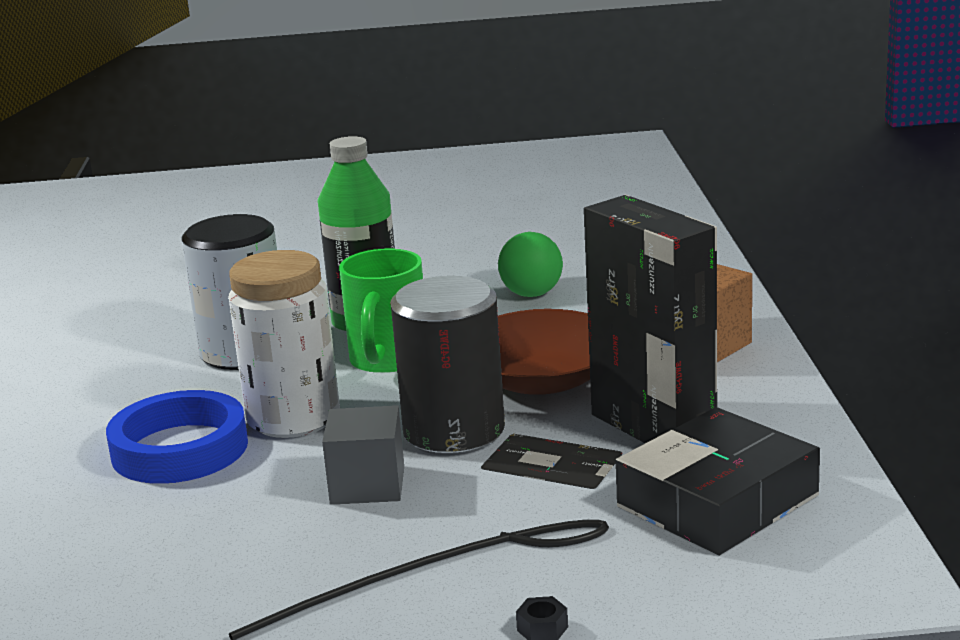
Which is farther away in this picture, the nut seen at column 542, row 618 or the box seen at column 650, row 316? Looking at the nut seen at column 542, row 618 and the box seen at column 650, row 316, the one further back is the box.
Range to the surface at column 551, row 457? The surface at column 551, row 457 lies at roughly 104.8 cm from the camera.
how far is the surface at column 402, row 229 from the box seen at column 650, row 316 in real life Measured in 3D, the distance from the box seen at column 650, row 316 to the surface at column 402, row 229 is 52.9 cm.
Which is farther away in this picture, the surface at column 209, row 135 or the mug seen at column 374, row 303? Looking at the surface at column 209, row 135 and the mug seen at column 374, row 303, the one further back is the surface at column 209, row 135.
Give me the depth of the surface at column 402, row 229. The z-distance from the camera to the surface at column 402, row 229 is 149.7 cm.
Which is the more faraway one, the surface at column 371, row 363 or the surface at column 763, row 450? Depth comparison of the surface at column 371, row 363 and the surface at column 763, row 450: the farther is the surface at column 371, row 363.
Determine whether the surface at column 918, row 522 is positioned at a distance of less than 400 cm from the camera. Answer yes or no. Yes
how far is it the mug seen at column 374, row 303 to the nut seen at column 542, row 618 The mug seen at column 374, row 303 and the nut seen at column 542, row 618 are 36.9 cm apart.
